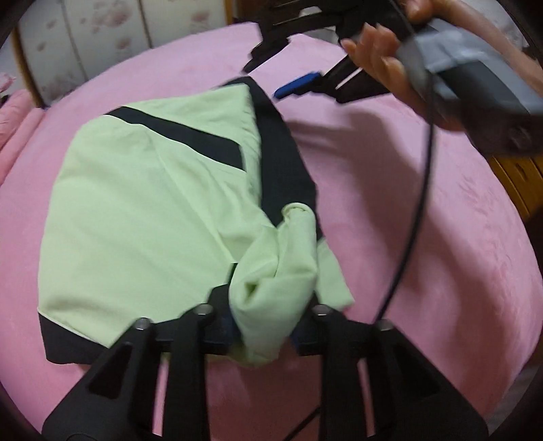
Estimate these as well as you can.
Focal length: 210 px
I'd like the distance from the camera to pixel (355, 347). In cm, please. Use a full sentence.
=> The depth of pixel (355, 347) is 6.9 centimeters.
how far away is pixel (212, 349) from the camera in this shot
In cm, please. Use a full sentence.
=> Pixel (212, 349) lies at roughly 6.7 centimeters from the camera.
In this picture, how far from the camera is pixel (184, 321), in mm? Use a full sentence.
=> Looking through the camera, pixel (184, 321) is about 72 millimeters away.
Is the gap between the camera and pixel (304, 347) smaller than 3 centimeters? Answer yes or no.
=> No.
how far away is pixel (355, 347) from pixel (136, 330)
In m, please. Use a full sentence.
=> The 3D distance between pixel (136, 330) and pixel (355, 347) comes to 0.092 meters.
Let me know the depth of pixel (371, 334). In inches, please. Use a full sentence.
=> From the viewpoint of this photo, pixel (371, 334) is 2.8 inches away.
